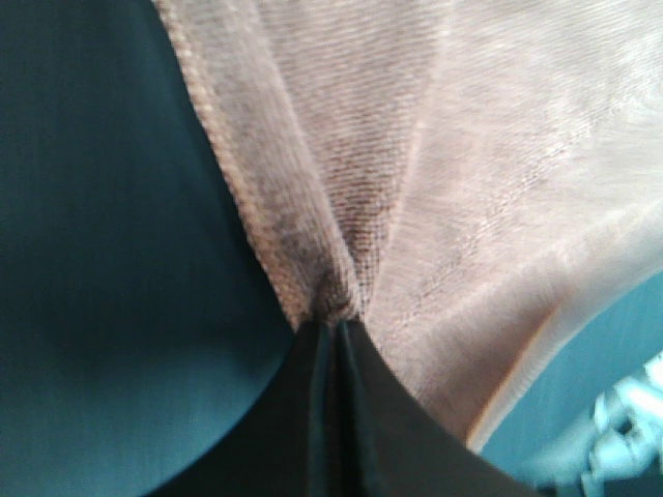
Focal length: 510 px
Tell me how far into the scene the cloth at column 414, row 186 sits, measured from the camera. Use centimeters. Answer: about 13.7 cm
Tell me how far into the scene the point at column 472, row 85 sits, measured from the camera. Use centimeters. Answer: about 13.9 cm
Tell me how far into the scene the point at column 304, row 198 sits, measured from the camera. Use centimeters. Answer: about 11.7 cm
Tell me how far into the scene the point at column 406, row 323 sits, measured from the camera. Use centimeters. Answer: about 15.2 cm
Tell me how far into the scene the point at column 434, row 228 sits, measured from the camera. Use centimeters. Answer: about 14.8 cm
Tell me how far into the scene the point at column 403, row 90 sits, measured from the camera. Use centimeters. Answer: about 12.4 cm
